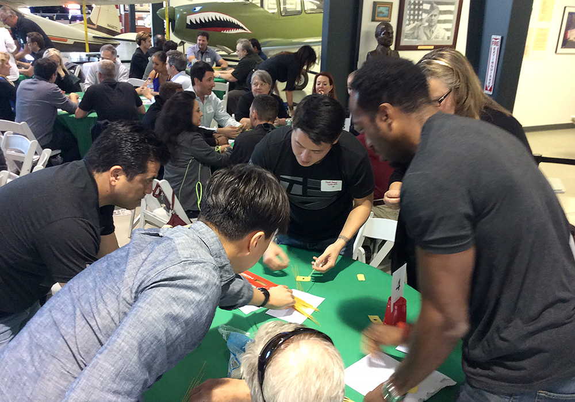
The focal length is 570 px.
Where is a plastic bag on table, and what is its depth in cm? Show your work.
Position in the image: (234, 347)
Edge pixels: (233, 327), (236, 378)
Size in pixels = √((236 − 233)² + (378 − 327)²) = 51 px
True size ≈ 14.9 cm
Depth = focal length × true size / size in pixels = 570 × 14.9 / 51 = 166.5 cm
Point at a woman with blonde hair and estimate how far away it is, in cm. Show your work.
Position in the image: (447, 100)
Edge pixels: (394, 270), (470, 64)
Size in pixels = √((470 − 394)² + (270 − 64)²) = 220 px
True size ≈ 77.9 cm
Depth = focal length × true size / size in pixels = 570 × 77.9 / 220 = 201.8 cm
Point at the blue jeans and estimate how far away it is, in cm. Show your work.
Position in the image: (316, 244)
Edge pixels: (276, 240), (353, 248)
Size in pixels = √((353 − 276)² + (248 − 240)²) = 77 px
True size ≈ 32.5 cm
Depth = focal length × true size / size in pixels = 570 × 32.5 / 77 = 240.6 cm
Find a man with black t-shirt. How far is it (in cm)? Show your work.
Position in the image: (318, 181)
Edge pixels: (313, 93), (324, 271)
Size in pixels = √((324 − 313)² + (271 − 93)²) = 178 px
True size ≈ 72.1 cm
Depth = focal length × true size / size in pixels = 570 × 72.1 / 178 = 230.9 cm
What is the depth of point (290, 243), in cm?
237.5
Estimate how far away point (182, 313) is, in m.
1.30
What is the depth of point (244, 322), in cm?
181.5
